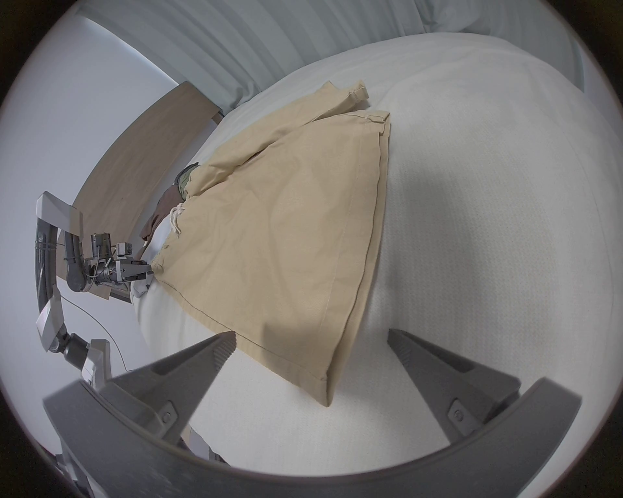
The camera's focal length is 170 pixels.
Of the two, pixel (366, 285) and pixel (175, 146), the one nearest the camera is pixel (366, 285).
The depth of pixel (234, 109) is 99 cm.
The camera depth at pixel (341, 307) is 10 cm.
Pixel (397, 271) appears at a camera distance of 9 cm.
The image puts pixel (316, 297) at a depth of 11 cm.
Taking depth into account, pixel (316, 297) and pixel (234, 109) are 153 cm apart.
